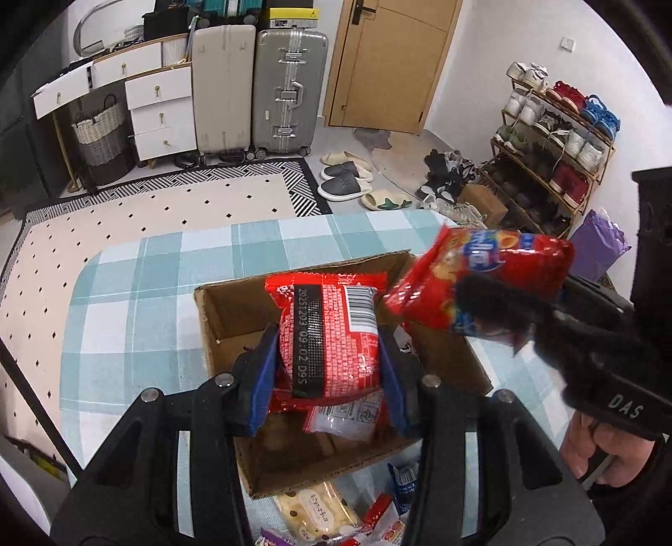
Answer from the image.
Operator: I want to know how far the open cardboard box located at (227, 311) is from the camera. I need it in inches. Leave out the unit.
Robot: 10.0
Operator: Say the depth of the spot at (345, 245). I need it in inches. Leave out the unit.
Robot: 17.8
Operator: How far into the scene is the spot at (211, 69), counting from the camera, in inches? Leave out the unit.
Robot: 40.3
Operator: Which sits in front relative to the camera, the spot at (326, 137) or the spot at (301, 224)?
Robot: spot at (301, 224)
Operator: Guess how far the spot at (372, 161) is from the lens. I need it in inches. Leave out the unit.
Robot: 73.3
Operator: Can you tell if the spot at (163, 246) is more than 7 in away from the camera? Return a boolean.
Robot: true
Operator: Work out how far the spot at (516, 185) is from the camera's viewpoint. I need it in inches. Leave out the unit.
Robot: 56.6
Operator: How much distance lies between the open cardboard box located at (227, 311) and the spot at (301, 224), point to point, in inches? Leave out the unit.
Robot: 10.0
